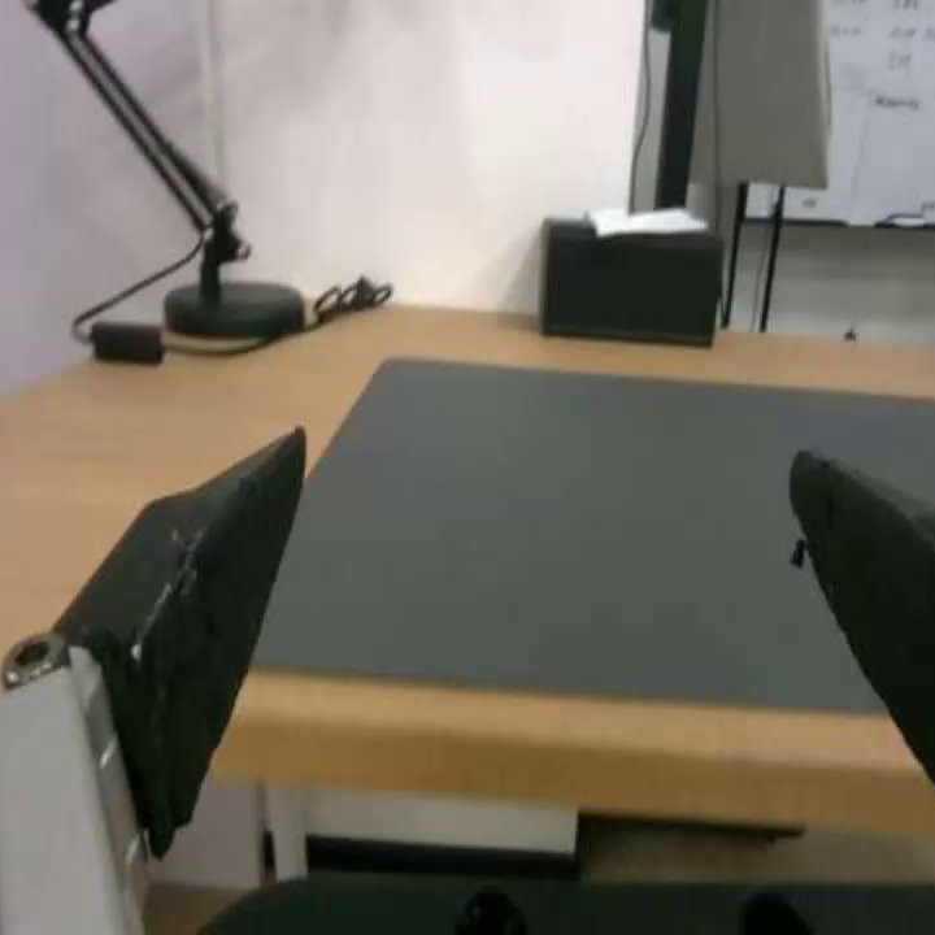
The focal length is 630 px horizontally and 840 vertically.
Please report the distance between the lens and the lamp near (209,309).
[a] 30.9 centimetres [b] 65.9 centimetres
[b] 65.9 centimetres
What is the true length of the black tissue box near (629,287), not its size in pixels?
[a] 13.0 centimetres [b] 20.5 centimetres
[b] 20.5 centimetres
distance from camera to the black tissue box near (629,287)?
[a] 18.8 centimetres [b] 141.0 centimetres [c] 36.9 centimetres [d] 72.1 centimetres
[d] 72.1 centimetres
